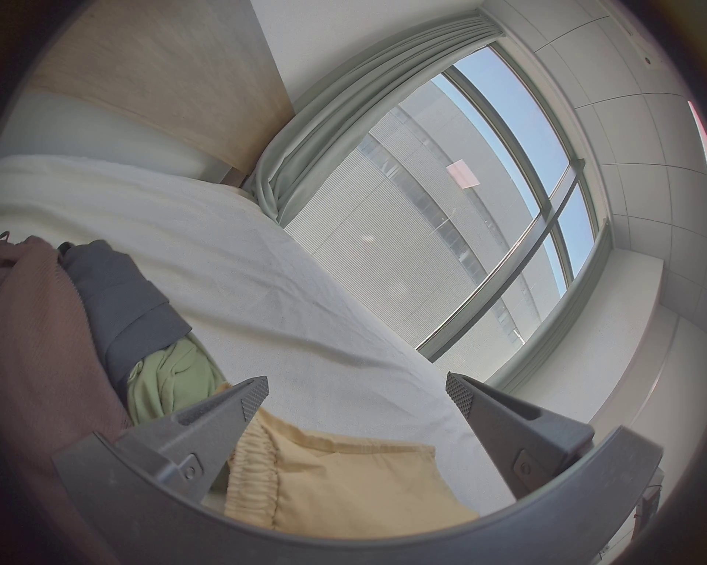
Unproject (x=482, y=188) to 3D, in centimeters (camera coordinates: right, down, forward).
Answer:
(90.6, -66.5, 109.7)

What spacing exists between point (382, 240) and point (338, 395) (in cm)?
97.4

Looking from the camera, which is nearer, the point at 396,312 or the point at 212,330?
the point at 212,330

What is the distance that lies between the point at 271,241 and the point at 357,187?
0.646 meters

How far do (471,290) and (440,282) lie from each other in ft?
0.972

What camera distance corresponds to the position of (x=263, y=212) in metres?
0.841

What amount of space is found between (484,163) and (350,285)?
129.6cm

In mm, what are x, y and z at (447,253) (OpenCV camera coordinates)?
(635, -200, 1202)

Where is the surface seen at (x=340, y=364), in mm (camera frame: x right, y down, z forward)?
(-27, 176, 391)

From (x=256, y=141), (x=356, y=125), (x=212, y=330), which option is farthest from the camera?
(x=356, y=125)

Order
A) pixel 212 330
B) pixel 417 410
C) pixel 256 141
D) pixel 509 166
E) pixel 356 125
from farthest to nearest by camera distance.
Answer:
pixel 509 166 > pixel 356 125 > pixel 256 141 > pixel 417 410 > pixel 212 330

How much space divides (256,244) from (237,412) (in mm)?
555

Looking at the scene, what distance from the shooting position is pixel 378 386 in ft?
1.417

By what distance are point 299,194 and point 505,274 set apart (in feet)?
4.820

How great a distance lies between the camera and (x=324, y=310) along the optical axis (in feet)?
1.853

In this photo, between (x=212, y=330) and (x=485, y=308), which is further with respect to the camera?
(x=485, y=308)

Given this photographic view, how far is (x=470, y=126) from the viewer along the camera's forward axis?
964mm

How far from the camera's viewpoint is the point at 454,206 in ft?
3.672

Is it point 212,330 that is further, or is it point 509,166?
point 509,166

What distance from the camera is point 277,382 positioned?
0.772 feet

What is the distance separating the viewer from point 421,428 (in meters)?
0.404

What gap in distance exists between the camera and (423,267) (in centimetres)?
121.3

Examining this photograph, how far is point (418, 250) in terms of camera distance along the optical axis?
1178 mm
